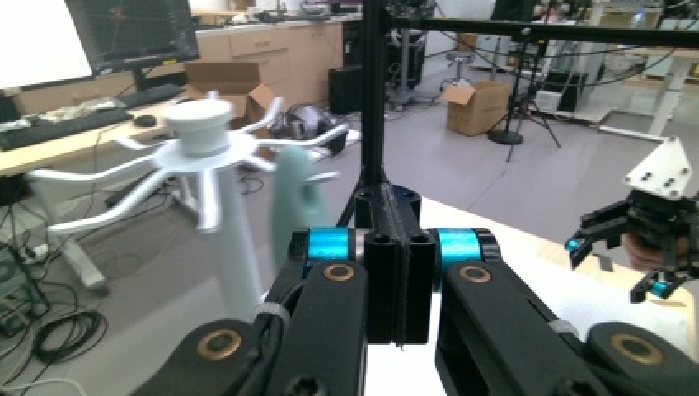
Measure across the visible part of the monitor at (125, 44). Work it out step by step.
Physical span ≈ 49.2 cm
Endpoints: (83, 44), (197, 44)
Apparent span = 197 - 83 = 114 px
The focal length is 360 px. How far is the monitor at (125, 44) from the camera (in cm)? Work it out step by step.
Distance from the camera = focal length * physical span / apparent span = 360 * 49.2 / 114 = 155.4 cm
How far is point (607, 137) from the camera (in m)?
3.002
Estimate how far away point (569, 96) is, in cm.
335.3
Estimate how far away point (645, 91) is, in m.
3.617
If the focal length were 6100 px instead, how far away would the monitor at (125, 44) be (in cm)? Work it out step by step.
Distance from the camera = focal length * physical span / apparent span = 6100 * 49.2 / 114 = 2632.6 cm
